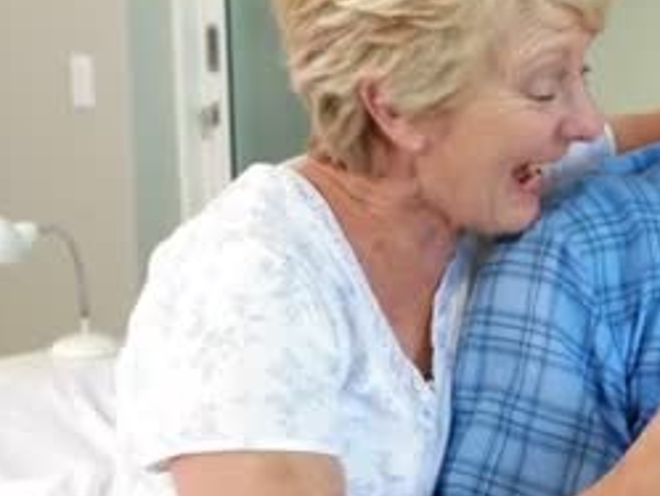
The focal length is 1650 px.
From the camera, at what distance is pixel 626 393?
4.03 feet

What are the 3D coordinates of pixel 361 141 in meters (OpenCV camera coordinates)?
(0.02, -0.08, 1.20)

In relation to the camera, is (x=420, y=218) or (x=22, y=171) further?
(x=22, y=171)

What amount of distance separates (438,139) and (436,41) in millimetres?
80

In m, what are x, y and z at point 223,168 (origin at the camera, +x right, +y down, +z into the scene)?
(-0.23, -0.18, 3.73)

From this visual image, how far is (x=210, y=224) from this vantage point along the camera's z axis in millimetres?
1139

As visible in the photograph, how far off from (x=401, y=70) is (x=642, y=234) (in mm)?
252

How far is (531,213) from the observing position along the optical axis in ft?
4.03

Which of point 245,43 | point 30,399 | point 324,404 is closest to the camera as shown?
point 324,404

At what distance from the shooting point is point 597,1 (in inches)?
46.2

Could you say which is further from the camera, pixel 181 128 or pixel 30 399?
pixel 181 128

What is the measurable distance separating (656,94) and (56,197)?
158 centimetres

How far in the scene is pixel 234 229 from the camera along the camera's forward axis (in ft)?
3.67

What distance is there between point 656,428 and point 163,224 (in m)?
2.88

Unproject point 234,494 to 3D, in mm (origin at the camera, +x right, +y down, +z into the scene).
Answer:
(-59, 153, 1031)

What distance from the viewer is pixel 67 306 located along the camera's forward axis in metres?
4.01

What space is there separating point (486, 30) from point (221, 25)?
2.61 metres

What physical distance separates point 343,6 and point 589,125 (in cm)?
21

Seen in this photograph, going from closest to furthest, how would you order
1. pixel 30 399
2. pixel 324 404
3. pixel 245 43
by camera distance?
pixel 324 404, pixel 30 399, pixel 245 43

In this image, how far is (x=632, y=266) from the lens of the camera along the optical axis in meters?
1.24

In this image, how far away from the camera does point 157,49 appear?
3747 millimetres

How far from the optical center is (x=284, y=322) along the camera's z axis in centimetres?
108
